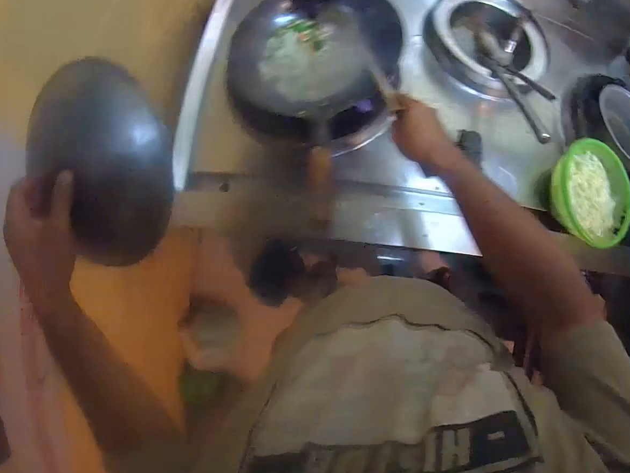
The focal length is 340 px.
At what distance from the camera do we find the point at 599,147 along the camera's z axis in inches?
21.37

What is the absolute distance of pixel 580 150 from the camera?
21.71 inches

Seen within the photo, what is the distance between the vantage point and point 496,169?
0.671m

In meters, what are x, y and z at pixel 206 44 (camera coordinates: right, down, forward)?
(-0.272, -0.478, 0.699)

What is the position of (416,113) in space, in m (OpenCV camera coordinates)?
(0.131, -0.165, 0.408)

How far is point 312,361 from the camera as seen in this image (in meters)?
0.269

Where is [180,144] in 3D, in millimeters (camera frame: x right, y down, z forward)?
(-304, -212, 696)

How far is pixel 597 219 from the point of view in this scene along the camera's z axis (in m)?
0.532

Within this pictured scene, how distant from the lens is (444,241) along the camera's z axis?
2.692ft

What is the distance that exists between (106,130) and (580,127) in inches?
36.04

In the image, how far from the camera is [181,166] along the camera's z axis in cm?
69.8

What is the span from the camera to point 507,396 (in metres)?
0.182

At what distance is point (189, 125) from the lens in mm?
694
